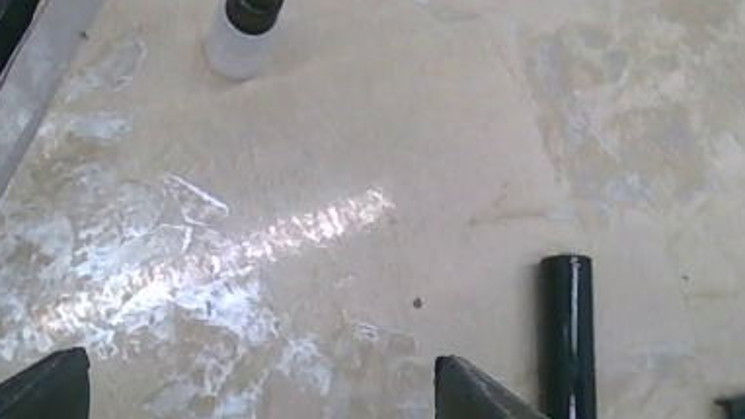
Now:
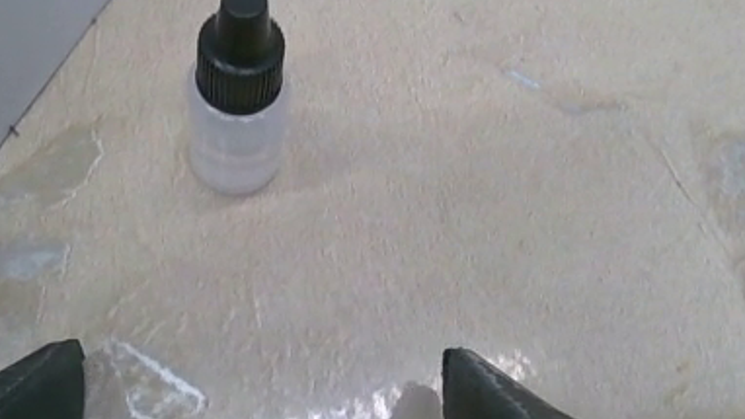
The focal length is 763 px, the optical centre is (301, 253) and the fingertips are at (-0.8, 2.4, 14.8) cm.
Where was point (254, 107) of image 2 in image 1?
[262, 31]
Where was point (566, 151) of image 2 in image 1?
[442, 48]
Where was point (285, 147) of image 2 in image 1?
[266, 46]
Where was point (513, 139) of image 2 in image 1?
[409, 39]
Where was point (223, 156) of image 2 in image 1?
[236, 58]
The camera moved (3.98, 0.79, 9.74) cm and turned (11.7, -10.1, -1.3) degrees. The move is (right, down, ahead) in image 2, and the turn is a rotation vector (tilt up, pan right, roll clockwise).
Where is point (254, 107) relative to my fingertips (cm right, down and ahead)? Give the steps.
Match in image 1: (262, 31)
Lens distortion: small
Corrected for the turn = (262, 31) rotated by (-11.7, 10.1, 1.3) degrees = (400, 193)
Shift in x = 400 - 254 = 146 px
Pixels from centre = 400 - 301 = 99 px
Depth = (focal length * move right - pixels from centre * move ahead) / shift = (763 * 3.98 - 99 * 9.74) / 146 = (3036.74 - 964.26) / 146 = 2072.48 / 146 = 14.2 cm
Right of the camera = (x - centre x) * depth / focal length = (254 - 301) * 14.2 / 763 = -0.9 cm
Down from the camera = (y - centre y) * depth / focal length = (107 - 253) * 14.2 / 763 = -2.7 cm
From the fingertips = (right, down, depth) - fingertips = (-0.9, -2.7, 14.2) - (-0.8, 2.4, 14.8) = (-0.1, -5.1, -0.6) cm
Between the fingers? no
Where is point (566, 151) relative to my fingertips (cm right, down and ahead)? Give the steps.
Match in image 1: (442, 48)
Lens distortion: small
Corrected for the turn = (442, 48) rotated by (-11.7, 10.1, 1.3) degrees = (583, 208)
Shift in y = 208 - 151 = 57 px
Pixels from centre = 208 - 253 = -45 px
Depth = (focal length * move down - pixels from centre * move ahead) / shift = (763 * 0.79 - (-45) * 9.74) / 57 = (602.77 - (-438.3)) / 57 = 1041.07 / 57 = 18.3 cm
Right of the camera = (x - centre x) * depth / focal length = (566 - 301) * 18.3 / 763 = 6.4 cm
Down from the camera = (y - centre y) * depth / focal length = (151 - 253) * 18.3 / 763 = -2.4 cm
From the fingertips = (right, down, depth) - fingertips = (6.4, -2.4, 18.3) - (-0.8, 2.4, 14.8) = (7.2, -4.8, 3.5) cm
Between the fingers? no
